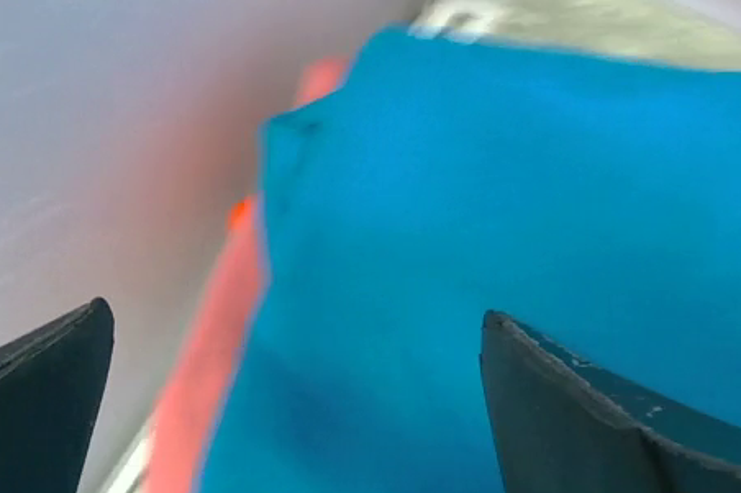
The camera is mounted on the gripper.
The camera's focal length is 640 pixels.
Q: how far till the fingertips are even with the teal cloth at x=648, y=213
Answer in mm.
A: 42 millimetres
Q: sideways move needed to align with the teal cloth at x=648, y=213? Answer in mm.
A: 98 millimetres to the right
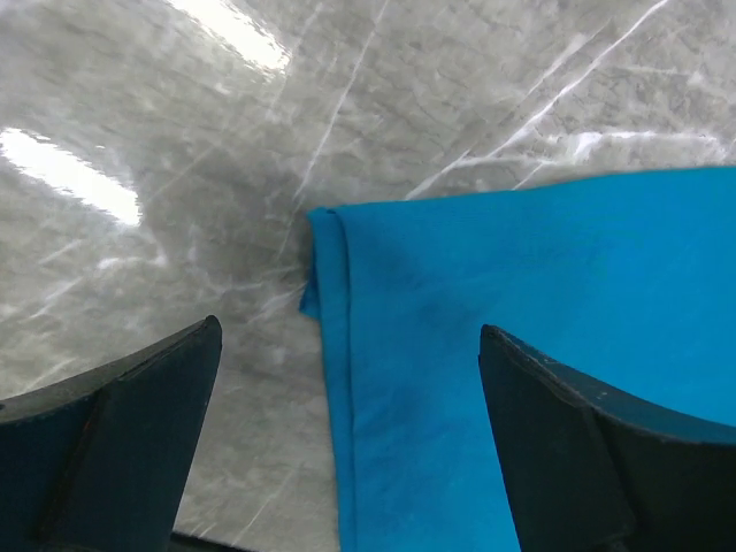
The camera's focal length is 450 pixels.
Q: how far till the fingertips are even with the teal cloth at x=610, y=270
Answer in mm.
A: 74 millimetres
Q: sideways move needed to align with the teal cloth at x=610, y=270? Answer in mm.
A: 133 millimetres to the right
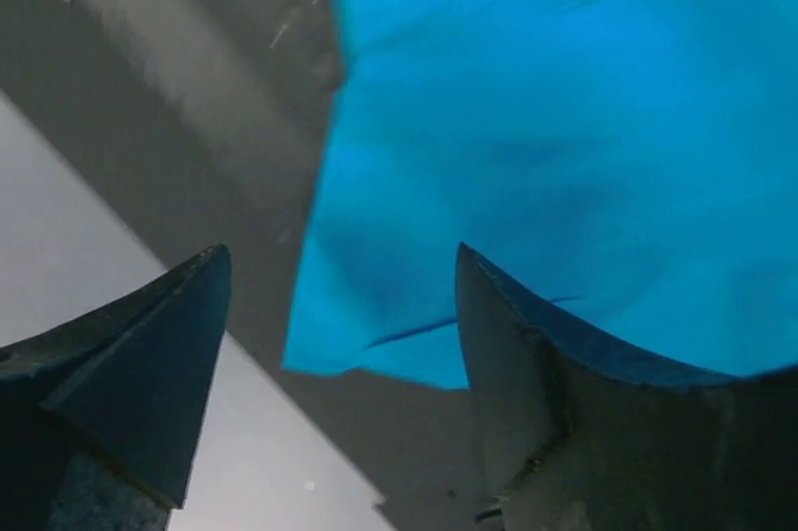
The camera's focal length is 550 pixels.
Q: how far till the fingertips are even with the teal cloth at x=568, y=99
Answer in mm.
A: 34 millimetres
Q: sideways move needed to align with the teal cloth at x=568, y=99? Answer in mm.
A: 61 millimetres to the right
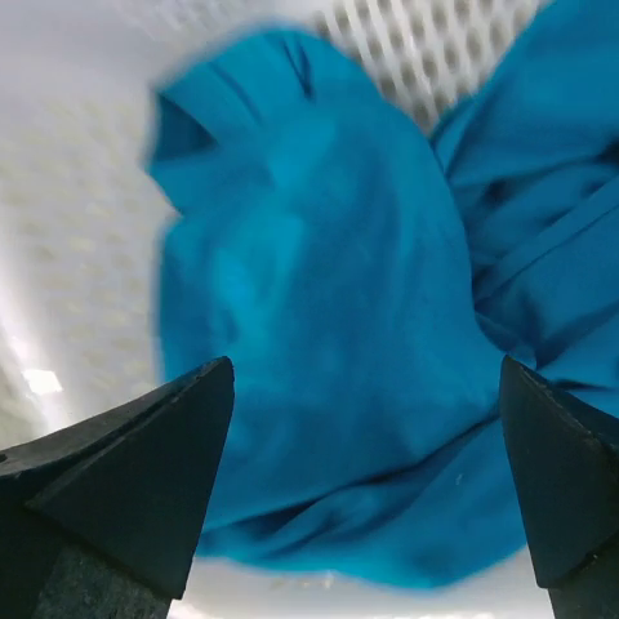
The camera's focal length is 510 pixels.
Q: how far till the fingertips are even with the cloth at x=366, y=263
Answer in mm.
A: 53 millimetres
